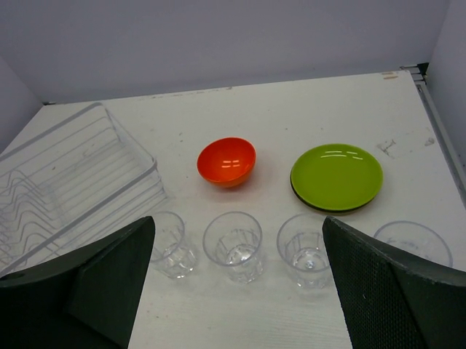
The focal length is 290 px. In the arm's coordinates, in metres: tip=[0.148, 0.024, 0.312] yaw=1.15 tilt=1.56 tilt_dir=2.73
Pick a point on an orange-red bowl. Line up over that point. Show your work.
Orange-red bowl: at (227, 160)
Going straight down, the gripper lands at: (286, 333)
Offset right in the picture ≈ -0.084 m
Offset up in the picture ≈ 0.308 m
Picture right, in the arm's axes = (cos(yaw), sin(yaw)) = (cos(1.15), sin(1.15)) = (0.408, 0.913)
Picture up, in the arm's axes = (-sin(yaw), cos(yaw)) = (-0.913, 0.408)
Move = offset right · picture right + offset up · picture up = -0.084 · (0.408, 0.913) + 0.308 · (-0.913, 0.408) = (-0.315, 0.049) m
Target = tip + move = (0.148, 0.024) + (-0.315, 0.049) = (-0.167, 0.073) m
Distance to move = √((-0.315)² + 0.049²) = 0.319 m
Lined up before the move (within 0.02 m)? 0.319 ≥ 0.02, so no
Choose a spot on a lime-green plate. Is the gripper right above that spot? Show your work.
Lime-green plate: at (336, 177)
Going straight down, the gripper lands at: (286, 333)
Offset right in the picture ≈ 0.112 m
Offset up in the picture ≈ 0.243 m
Picture right, in the arm's axes = (cos(yaw), sin(yaw)) = (cos(1.15), sin(1.15)) = (0.408, 0.913)
Picture up, in the arm's axes = (-sin(yaw), cos(yaw)) = (-0.913, 0.408)
Move = offset right · picture right + offset up · picture up = 0.112 · (0.408, 0.913) + 0.243 · (-0.913, 0.408) = (-0.176, 0.201) m
Target = tip + move = (0.148, 0.024) + (-0.176, 0.201) = (-0.028, 0.225) m
Distance to move = √((-0.176)² + 0.201²) = 0.267 m
Lined up (within 0.02 m)? 0.267 ≥ 0.02, so no
